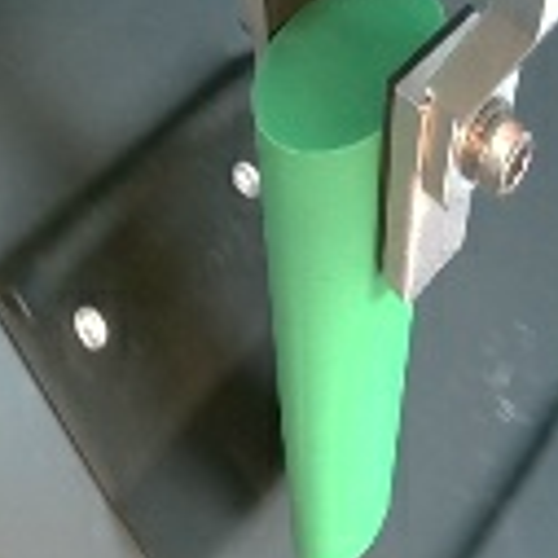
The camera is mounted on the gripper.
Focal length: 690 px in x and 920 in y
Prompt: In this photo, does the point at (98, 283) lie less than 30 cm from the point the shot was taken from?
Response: Yes

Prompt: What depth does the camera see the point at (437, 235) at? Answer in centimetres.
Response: 12.6 cm

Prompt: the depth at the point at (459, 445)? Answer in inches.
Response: 14.1 in

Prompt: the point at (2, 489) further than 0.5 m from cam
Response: No

